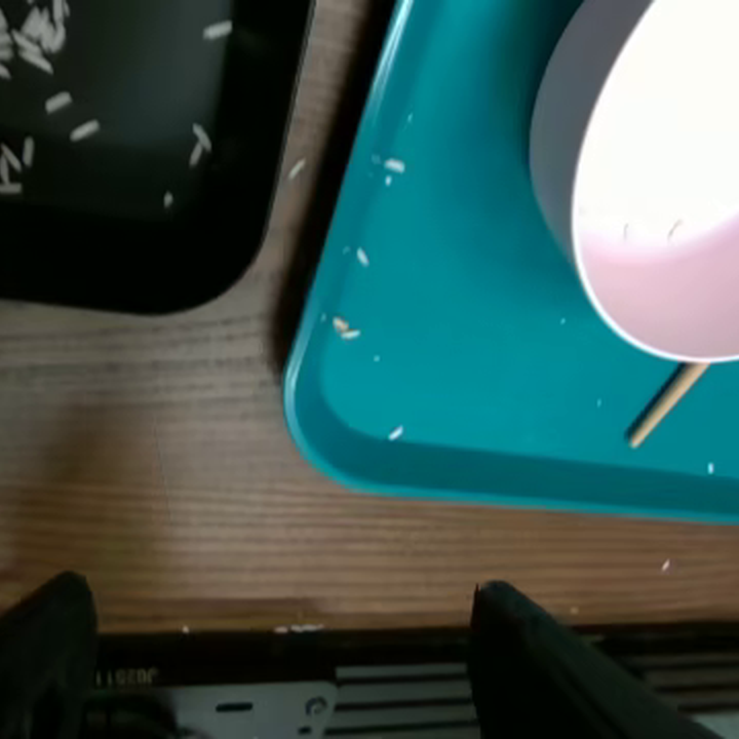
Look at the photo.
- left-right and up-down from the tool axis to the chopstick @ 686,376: right 15.0 cm; down 3.8 cm
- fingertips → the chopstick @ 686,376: 21.7 cm
